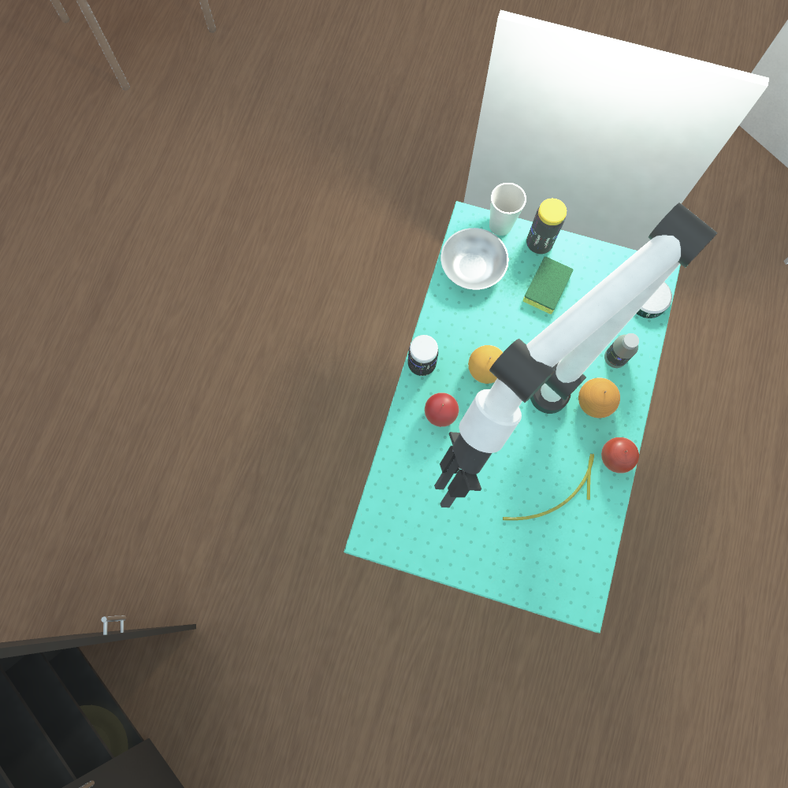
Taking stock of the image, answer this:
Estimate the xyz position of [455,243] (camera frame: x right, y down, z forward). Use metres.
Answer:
(0.133, -0.328, 1.575)

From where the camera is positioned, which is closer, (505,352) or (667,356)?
(505,352)

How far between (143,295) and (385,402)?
0.86m

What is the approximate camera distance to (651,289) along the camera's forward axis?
3.510 feet

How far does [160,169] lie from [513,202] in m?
1.44

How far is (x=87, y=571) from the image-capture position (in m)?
2.10

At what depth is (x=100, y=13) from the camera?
104.11 inches

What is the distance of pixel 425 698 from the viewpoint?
2.02 meters

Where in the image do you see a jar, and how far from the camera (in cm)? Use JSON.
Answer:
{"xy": [546, 225], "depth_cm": 147.7}

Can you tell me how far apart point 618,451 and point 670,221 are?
564 mm

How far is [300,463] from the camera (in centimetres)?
219.4

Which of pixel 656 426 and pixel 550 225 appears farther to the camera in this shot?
pixel 656 426

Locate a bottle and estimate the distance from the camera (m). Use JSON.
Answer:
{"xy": [622, 350], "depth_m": 1.447}

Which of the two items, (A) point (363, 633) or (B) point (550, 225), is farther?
(A) point (363, 633)

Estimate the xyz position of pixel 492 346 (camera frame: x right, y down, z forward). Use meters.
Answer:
(0.201, -0.097, 1.475)

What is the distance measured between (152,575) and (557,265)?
1432 millimetres

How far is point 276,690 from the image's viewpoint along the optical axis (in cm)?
201.8

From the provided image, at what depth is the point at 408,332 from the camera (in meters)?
2.31

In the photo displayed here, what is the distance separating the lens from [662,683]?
2.03m
